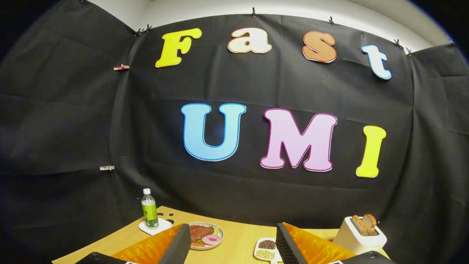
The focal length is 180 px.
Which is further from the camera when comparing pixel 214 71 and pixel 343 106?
pixel 214 71

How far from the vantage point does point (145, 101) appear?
95.2 centimetres

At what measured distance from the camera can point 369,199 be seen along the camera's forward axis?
70.9cm

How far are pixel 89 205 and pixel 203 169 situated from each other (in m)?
0.769

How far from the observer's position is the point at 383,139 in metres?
0.725

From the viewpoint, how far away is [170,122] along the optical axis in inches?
35.94

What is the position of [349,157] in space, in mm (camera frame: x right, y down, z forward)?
(580, 124, 756)

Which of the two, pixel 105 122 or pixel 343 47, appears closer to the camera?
pixel 343 47

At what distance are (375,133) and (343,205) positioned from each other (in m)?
0.480

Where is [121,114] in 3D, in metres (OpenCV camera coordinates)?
(-0.709, -0.156, 0.964)

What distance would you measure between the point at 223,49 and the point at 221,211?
1.012 metres

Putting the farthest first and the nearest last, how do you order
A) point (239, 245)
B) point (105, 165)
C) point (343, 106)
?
1. point (105, 165)
2. point (343, 106)
3. point (239, 245)

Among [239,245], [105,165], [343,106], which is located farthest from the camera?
[105,165]

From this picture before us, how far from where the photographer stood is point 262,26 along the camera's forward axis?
2.917 ft

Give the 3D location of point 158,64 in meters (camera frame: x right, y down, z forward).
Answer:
(-0.458, -0.492, 0.951)

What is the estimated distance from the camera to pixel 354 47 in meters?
0.784

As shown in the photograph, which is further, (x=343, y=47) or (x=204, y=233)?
(x=343, y=47)

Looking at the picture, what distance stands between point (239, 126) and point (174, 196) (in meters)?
0.570

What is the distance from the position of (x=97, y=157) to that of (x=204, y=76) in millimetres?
815

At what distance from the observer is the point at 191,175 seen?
34.66 inches

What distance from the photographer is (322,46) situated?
0.827m

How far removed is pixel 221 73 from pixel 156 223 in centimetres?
88.7

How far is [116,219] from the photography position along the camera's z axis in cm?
84.7
